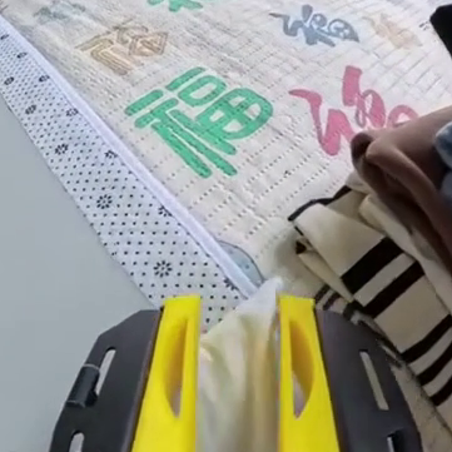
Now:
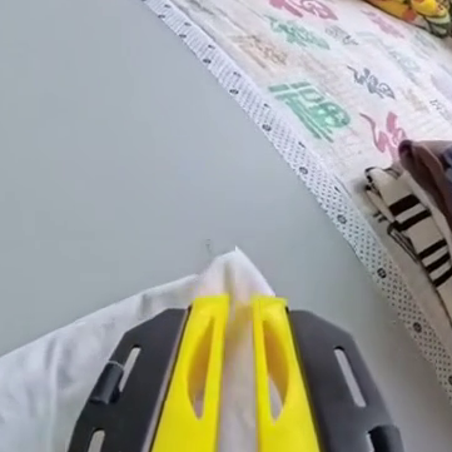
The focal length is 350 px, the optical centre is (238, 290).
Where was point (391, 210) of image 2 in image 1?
[346, 283]
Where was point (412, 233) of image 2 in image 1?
[388, 320]
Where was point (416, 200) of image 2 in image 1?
[393, 251]
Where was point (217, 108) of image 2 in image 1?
[28, 200]
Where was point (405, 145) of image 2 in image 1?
[364, 146]
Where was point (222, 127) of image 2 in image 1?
[31, 237]
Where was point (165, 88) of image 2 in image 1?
out of view
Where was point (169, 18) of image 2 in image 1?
[1, 56]
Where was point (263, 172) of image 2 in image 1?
[89, 305]
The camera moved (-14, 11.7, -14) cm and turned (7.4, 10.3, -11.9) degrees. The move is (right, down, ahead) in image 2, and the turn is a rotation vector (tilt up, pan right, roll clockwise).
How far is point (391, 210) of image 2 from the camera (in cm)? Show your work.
In image 1: (346, 283)
Lens distortion: too large to triangulate
Depth ≈ 35.0 cm
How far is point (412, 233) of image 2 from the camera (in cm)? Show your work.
In image 1: (388, 320)
Lens distortion: too large to triangulate
Depth ≈ 34.1 cm
